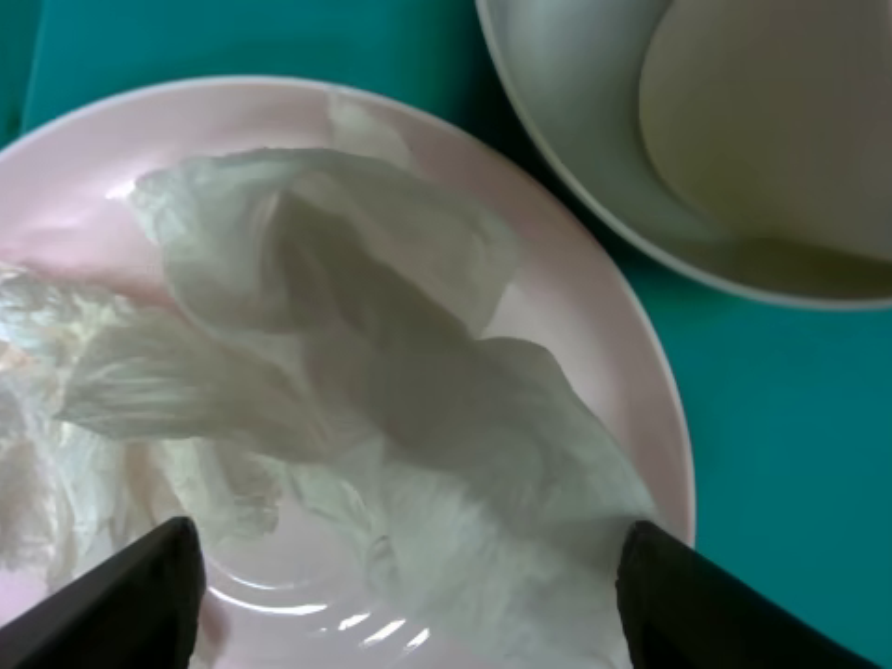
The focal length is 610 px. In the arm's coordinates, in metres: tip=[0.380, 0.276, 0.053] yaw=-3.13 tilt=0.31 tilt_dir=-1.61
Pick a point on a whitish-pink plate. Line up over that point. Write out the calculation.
Whitish-pink plate: at (62, 177)
Where the gripper would land: (404, 443)
Error right in the image ≈ -0.074 m
Error up in the image ≈ 0.063 m
Image right, in the arm's axes = (cos(yaw), sin(yaw)) = (cos(-3.13), sin(-3.13)) = (-1.000, -0.012)
Image up, in the arm's axes = (-sin(yaw), cos(yaw)) = (0.012, -1.000)
Move = error right × image right + error up × image up = -0.074 × (-1.000, -0.012) + 0.063 × (0.012, -1.000) = (0.075, -0.062) m
New position = tip + move = (0.380, 0.276) + (0.075, -0.062) = (0.455, 0.214) m
Distance to move = √(0.075² + (-0.062)²) = 0.097 m
Lined up before moving (within 0.02 m)? 0.097 ≥ 0.02, so no
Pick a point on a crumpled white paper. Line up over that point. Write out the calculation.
Crumpled white paper: at (320, 354)
Where the gripper would land: (404, 443)
Error right in the image ≈ -0.019 m
Error up in the image ≈ 0.025 m
Image right, in the arm's axes = (cos(yaw), sin(yaw)) = (cos(-3.13), sin(-3.13)) = (-1.000, -0.012)
Image up, in the arm's axes = (-sin(yaw), cos(yaw)) = (0.012, -1.000)
Move = error right × image right + error up × image up = -0.019 × (-1.000, -0.012) + 0.025 × (0.012, -1.000) = (0.019, -0.025) m
New position = tip + move = (0.380, 0.276) + (0.019, -0.025) = (0.399, 0.251) m
Distance to move = √(0.019² + (-0.025)²) = 0.031 m
Lined up before moving (within 0.02 m)? 0.031 ≥ 0.02, so no
